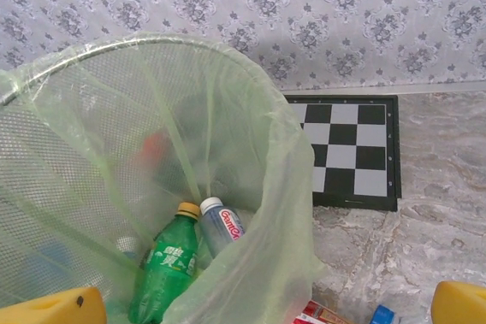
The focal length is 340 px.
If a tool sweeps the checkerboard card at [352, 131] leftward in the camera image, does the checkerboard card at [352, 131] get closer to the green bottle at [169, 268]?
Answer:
Yes
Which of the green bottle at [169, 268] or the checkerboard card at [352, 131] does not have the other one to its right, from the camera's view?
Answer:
The checkerboard card
